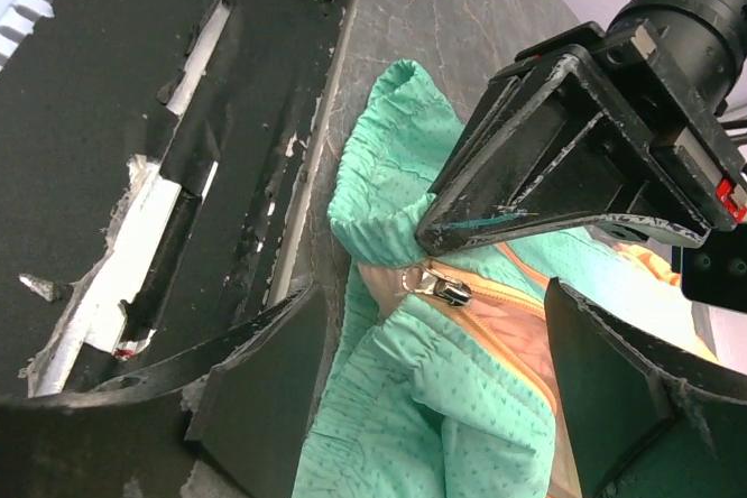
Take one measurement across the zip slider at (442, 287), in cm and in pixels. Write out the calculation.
True size ≈ 2.7 cm
Endpoints: (403, 275), (471, 296)
Apparent size = √((471 - 403)² + (296 - 275)²) = 71 px
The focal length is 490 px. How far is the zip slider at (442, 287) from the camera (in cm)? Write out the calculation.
Distance from the camera = focal length × true size / apparent size = 490 × 2.7 / 71 = 18.6 cm
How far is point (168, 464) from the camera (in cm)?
6.0
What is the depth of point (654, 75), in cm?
16.5
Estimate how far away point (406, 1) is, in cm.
36.1
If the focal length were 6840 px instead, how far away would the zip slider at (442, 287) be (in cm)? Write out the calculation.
Distance from the camera = focal length × true size / apparent size = 6840 × 2.7 / 71 = 260.1 cm
